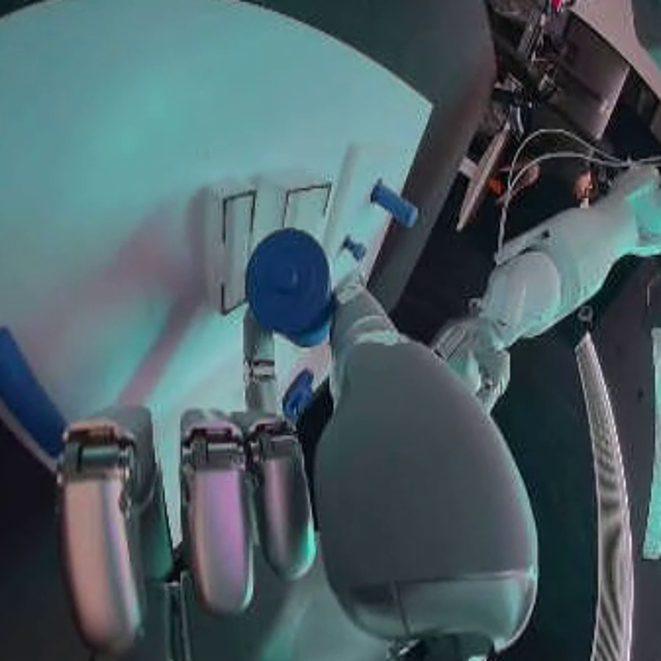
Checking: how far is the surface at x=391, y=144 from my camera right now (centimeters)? 22.8cm from the camera.
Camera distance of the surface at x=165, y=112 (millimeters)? 74mm from the camera.
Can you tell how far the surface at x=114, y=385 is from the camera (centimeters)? Somewhere near 10.2cm.
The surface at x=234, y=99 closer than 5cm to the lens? No.
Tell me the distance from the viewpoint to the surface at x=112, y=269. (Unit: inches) That's 3.3in.
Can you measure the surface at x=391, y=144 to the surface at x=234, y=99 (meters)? 0.176m
